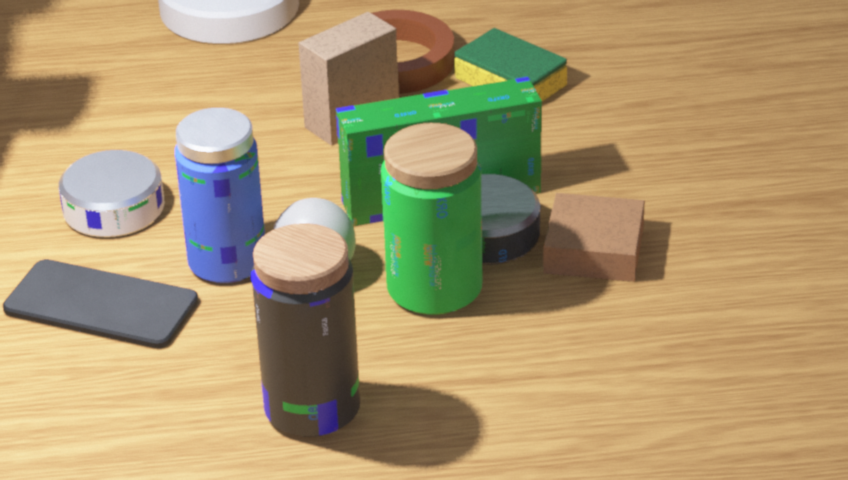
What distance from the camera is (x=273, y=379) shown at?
1486mm

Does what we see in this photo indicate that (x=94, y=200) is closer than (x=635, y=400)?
No

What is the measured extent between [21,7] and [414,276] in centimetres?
62.2

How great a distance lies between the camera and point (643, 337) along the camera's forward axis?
5.236 ft

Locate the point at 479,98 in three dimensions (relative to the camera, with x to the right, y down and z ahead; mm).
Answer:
(45, -116, 1697)

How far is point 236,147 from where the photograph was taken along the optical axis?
158.8 centimetres

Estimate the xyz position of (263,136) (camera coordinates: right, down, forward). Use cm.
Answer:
(-14.1, -9.1, 182.8)

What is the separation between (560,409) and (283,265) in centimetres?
24.5

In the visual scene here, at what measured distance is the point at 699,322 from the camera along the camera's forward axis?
160.9 centimetres

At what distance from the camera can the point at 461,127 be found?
1.688 m

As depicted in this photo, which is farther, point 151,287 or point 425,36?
point 425,36

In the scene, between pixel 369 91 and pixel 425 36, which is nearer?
pixel 369 91

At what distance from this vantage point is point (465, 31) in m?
1.962

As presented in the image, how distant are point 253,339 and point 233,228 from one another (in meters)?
0.090

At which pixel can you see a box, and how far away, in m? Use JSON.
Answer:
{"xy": [594, 237], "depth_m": 1.653}

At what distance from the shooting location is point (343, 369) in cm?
148.4

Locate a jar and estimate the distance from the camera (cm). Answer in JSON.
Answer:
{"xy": [219, 193], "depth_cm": 160.3}

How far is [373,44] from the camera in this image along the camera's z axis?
70.44 inches

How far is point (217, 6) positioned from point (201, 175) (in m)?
0.386
